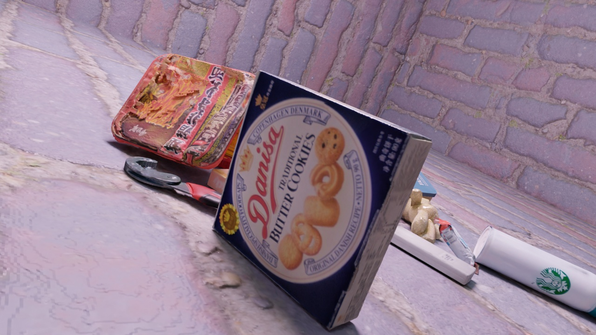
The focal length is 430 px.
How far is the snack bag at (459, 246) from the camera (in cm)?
69.6
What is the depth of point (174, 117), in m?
0.589
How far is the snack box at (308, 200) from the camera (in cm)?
40.6
